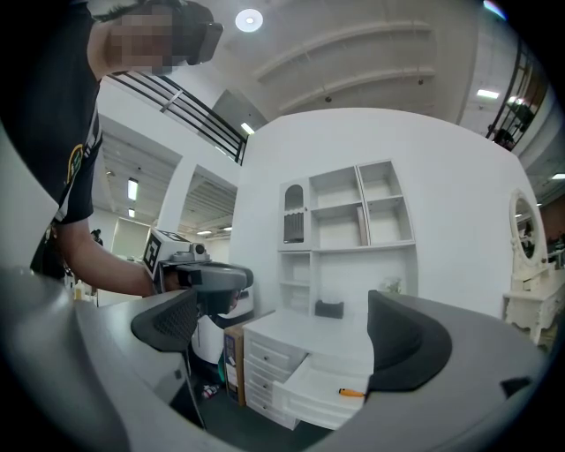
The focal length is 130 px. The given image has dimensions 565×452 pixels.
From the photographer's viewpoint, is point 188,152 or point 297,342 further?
point 188,152

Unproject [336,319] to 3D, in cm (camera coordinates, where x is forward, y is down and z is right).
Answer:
(79.4, 65.0, 38.9)

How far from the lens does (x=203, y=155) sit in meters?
1.496

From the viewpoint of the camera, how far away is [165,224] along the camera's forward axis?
1107mm

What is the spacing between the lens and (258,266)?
143.3cm

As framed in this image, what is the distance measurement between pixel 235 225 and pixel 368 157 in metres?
1.791

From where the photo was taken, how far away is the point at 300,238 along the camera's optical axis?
100.6cm

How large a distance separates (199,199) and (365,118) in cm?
324.2

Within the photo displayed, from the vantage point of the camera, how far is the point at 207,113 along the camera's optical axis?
70.69 inches

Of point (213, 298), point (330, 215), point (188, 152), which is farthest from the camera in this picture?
point (188, 152)

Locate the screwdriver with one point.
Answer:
[350,393]

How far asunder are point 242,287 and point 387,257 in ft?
3.621

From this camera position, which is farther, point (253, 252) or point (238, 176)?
point (238, 176)

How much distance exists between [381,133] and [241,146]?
2.308 metres

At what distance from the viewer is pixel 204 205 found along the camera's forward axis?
2.892 m

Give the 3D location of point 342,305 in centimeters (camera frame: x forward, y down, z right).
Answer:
(84.6, 56.9, 44.8)

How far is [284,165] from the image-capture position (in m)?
1.590

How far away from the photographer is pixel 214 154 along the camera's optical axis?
1.648 metres

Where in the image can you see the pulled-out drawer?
(305, 393)
